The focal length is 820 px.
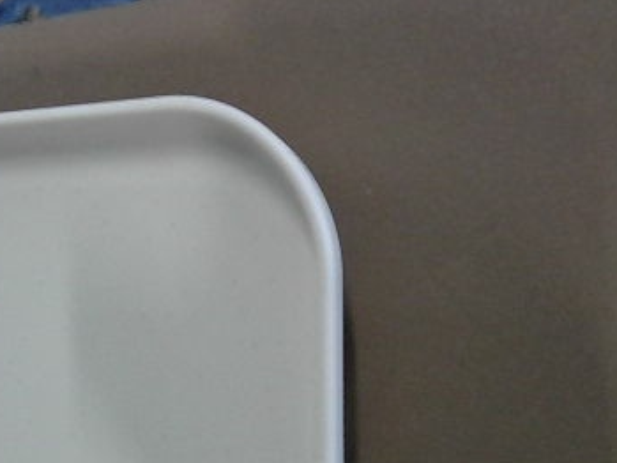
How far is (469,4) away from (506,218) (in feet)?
0.141

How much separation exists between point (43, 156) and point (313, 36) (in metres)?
0.073

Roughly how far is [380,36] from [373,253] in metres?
0.046

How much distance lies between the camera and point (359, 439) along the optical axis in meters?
0.182

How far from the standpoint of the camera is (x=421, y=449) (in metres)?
0.176

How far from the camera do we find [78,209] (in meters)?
0.195

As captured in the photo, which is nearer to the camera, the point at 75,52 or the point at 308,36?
the point at 308,36

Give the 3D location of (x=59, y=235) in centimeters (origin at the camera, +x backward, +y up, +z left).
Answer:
(-19.7, -0.1, 6.1)

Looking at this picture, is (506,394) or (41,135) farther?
(41,135)

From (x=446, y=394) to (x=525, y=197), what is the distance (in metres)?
0.044

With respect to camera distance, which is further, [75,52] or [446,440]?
[75,52]

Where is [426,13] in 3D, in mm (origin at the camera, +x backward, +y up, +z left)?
(-168, 44, -24)

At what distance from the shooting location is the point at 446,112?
0.552ft

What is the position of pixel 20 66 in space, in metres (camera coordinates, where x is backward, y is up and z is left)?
(-0.209, 0.043, 0.075)

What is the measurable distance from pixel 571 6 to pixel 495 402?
7.9 cm

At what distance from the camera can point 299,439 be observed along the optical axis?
0.175m

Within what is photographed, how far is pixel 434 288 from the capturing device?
6.79 inches

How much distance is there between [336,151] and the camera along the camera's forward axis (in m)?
0.178

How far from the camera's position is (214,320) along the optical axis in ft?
0.602

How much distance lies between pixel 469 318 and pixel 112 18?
0.361 ft

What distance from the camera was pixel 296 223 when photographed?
17.7cm
